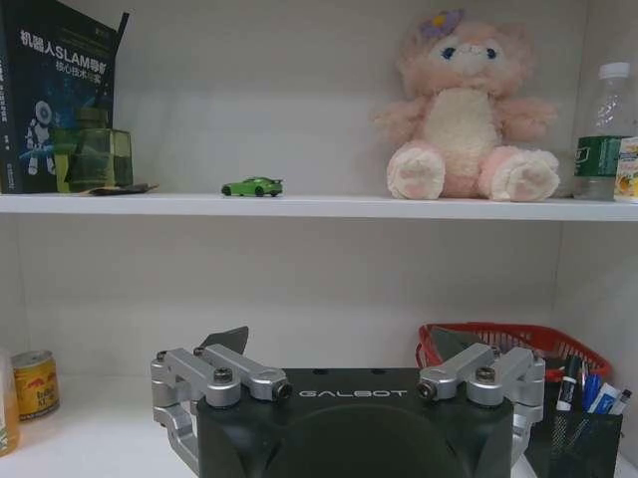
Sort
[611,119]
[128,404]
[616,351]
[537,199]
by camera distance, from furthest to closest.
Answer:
[128,404] → [616,351] → [611,119] → [537,199]

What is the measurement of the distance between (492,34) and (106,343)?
32.05 inches

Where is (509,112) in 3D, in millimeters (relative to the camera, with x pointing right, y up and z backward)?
(261, 183, -537)

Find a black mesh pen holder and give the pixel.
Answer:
[578, 433]

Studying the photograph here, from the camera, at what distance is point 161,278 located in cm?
69.8

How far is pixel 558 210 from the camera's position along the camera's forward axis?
1.432 ft

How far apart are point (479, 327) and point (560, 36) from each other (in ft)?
1.640

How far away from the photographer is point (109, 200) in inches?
17.21

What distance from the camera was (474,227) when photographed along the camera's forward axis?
67.9 centimetres

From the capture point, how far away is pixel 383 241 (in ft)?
2.241

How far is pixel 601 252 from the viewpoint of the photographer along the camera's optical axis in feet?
1.906

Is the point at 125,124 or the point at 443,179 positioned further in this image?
the point at 125,124

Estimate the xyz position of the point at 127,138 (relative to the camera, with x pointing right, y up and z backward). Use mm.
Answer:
(-280, 153, -564)

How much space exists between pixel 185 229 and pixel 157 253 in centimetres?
6.9

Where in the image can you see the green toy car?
[254,185]

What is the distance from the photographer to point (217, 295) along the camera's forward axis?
702 millimetres

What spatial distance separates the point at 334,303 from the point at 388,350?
0.437ft

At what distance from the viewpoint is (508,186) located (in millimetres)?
455

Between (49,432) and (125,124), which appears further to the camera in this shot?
(125,124)
